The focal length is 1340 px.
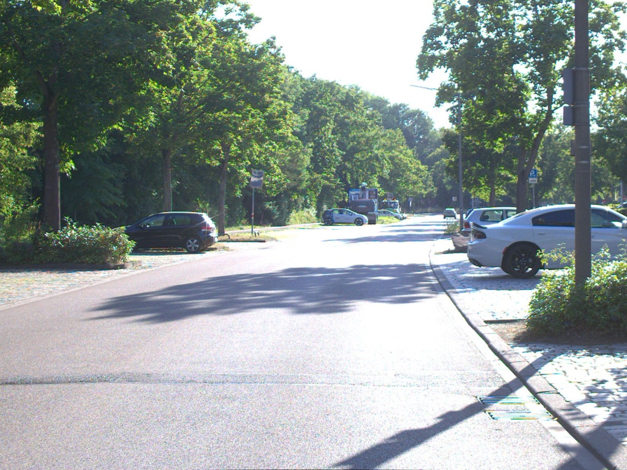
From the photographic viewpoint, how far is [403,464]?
27.3 ft

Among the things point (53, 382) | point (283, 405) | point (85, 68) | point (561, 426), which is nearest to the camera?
point (561, 426)

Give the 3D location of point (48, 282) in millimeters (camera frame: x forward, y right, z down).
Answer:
(29194, -5766, 1019)

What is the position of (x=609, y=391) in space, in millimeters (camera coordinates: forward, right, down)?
(11424, 2513, 1320)

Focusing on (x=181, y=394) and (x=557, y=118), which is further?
(x=557, y=118)

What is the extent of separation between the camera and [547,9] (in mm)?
42117

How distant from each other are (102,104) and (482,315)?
61.5 ft

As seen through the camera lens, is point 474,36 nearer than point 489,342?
No

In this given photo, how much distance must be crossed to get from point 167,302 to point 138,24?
13140 millimetres

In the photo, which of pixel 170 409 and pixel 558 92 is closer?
pixel 170 409

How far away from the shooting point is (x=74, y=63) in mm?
34308

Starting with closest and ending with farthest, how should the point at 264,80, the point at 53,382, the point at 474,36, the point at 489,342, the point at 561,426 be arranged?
the point at 561,426
the point at 53,382
the point at 489,342
the point at 474,36
the point at 264,80

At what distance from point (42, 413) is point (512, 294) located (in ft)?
47.1

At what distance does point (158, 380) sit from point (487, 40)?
30976 millimetres

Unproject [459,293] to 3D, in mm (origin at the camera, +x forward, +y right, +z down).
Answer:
(24260, 2646, 1053)

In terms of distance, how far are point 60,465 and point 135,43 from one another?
25958 mm

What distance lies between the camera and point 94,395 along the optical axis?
451 inches

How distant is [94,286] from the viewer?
28245 mm

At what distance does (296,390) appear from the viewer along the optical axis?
11.8 m

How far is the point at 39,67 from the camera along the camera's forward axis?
3461 centimetres

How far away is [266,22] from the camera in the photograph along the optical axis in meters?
50.7

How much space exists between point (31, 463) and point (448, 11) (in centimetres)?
3772

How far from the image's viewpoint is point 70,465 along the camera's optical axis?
8.15 m
